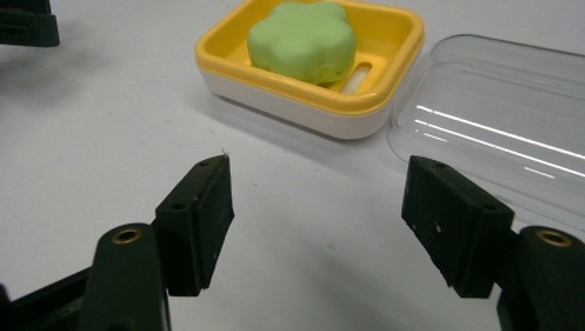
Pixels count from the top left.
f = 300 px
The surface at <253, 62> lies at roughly 18.6 centimetres from the camera.
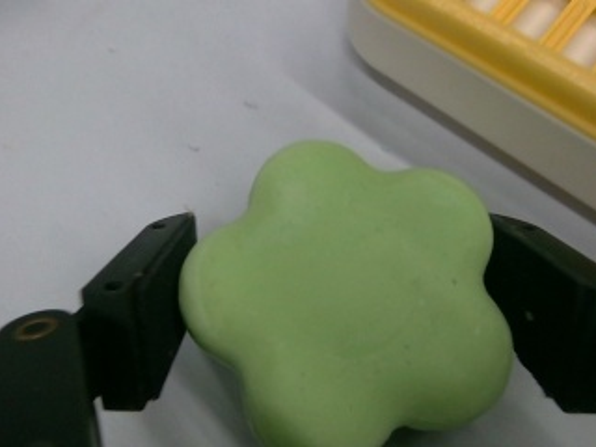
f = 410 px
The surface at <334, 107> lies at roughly 12.7 centimetres from the camera.
